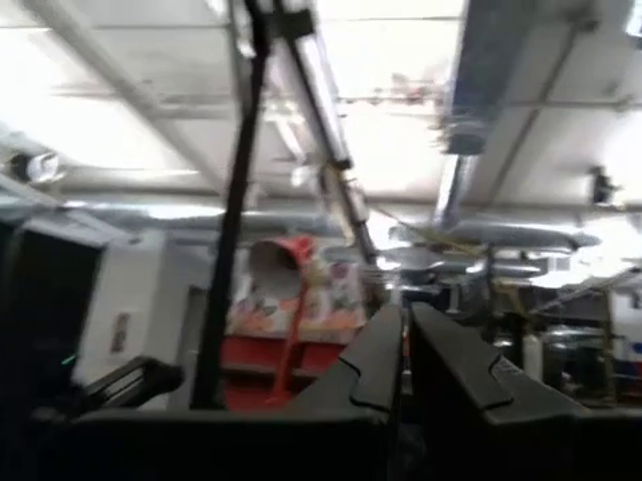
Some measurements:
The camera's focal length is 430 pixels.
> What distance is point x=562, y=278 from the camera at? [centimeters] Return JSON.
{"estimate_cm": 505.8}
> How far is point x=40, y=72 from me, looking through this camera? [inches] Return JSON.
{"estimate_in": 132.7}
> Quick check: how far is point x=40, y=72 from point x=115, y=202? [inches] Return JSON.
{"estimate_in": 69.2}
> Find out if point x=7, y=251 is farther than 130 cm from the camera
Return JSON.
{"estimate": true}
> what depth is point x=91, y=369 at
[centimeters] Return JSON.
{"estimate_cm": 546.6}
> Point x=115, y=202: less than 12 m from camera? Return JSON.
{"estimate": true}
